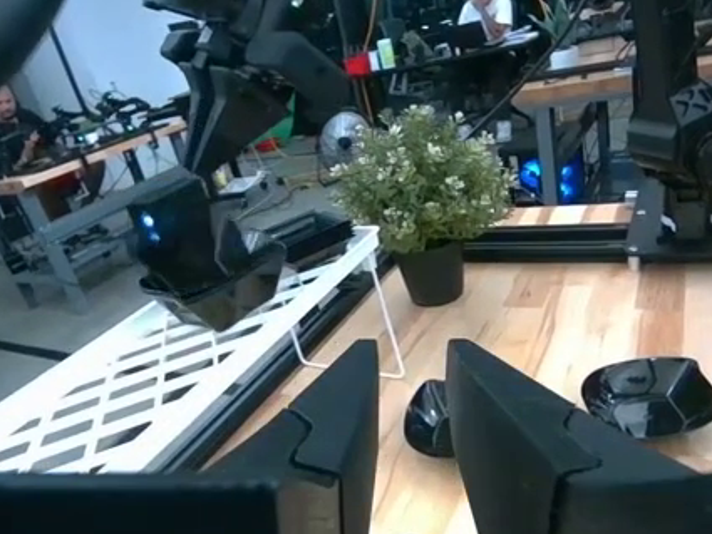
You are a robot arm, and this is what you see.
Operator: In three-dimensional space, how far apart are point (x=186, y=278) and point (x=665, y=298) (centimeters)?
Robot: Around 44.5 centimeters.
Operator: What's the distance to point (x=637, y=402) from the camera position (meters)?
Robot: Around 0.372 meters.
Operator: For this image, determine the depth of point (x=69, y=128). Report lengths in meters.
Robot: Around 3.427 meters.
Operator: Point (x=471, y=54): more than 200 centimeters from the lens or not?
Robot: Yes.
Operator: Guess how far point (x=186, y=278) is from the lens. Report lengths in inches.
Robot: Around 14.0 inches.
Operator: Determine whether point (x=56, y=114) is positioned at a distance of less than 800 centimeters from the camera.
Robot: Yes.
